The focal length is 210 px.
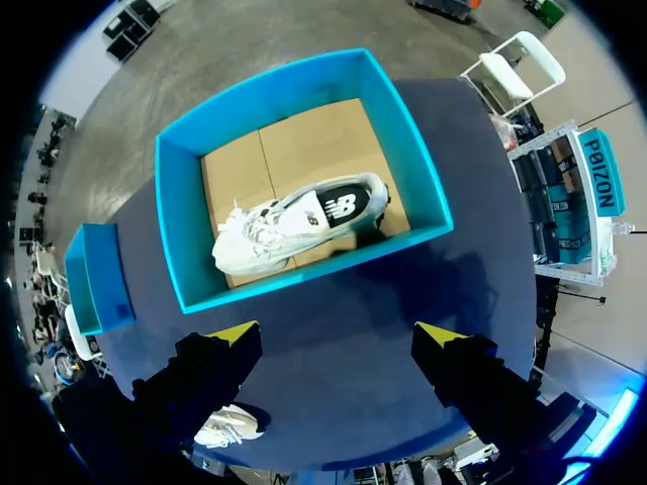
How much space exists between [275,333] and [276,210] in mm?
239

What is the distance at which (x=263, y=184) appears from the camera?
360 millimetres

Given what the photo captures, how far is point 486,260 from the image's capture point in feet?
1.176

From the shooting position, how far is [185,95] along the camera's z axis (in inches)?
20.31

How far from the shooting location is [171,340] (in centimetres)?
38.2

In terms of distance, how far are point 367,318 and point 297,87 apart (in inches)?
16.62

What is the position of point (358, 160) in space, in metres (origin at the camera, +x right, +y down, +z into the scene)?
(0.037, -0.157, 0.355)

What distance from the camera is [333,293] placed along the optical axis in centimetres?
36.6

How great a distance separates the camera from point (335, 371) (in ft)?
1.220

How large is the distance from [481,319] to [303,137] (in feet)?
1.696

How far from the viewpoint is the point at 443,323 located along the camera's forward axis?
36.4cm

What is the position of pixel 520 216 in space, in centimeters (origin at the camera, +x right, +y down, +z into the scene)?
(42.1, -7.3, 35.3)

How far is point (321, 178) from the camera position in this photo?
0.358 m

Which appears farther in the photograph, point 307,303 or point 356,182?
point 307,303

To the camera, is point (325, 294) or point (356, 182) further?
point (325, 294)

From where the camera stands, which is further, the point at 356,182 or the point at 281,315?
the point at 281,315

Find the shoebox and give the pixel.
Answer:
(308, 267)

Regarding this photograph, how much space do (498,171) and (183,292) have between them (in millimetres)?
633
